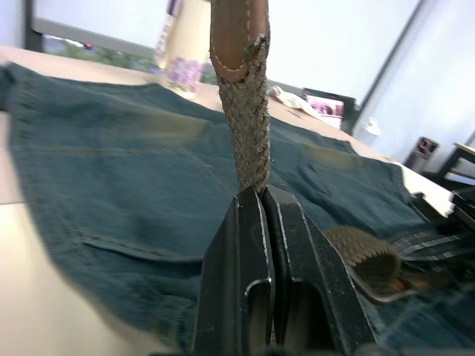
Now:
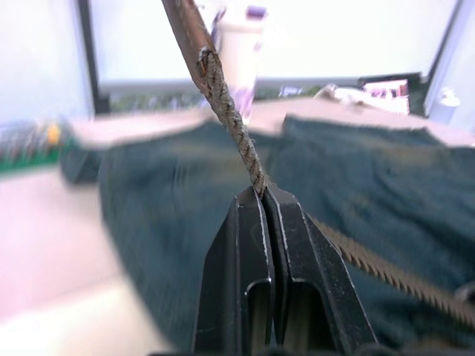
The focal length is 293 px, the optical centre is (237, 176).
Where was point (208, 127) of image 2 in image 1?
[151, 89]
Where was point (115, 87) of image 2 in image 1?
[52, 24]
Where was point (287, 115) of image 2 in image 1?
hidden
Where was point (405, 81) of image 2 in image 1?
[342, 103]
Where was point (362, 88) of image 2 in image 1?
[304, 98]
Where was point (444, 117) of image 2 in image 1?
[367, 142]
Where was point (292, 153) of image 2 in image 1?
[228, 130]
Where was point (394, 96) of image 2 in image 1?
[330, 113]
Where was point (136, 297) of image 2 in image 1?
[33, 220]
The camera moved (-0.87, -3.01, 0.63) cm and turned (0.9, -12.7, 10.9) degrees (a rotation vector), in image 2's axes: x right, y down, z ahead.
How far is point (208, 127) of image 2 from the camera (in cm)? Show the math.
Same point in image 1: (151, 89)
Lens distortion: small
Without the rotation = (151, 89) rotated by (-0.9, 12.7, -10.9) degrees = (205, 109)
Disparity in y = 109 − 127 = -18 px
Pixels from centre = 109 − 176 = -67 px
Depth = (focal length × move down − pixels from centre × move ahead) ÷ disparity = (293 × (-3.01) − (-67) × 0.63) ÷ (-18) = (-881.93 − (-42.21)) ÷ (-18) = -839.72 ÷ (-18) = 46.7 cm
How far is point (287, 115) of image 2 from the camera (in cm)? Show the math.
Same point in image 1: hidden, so can't triangulate
Depth ≈ 55.4 cm
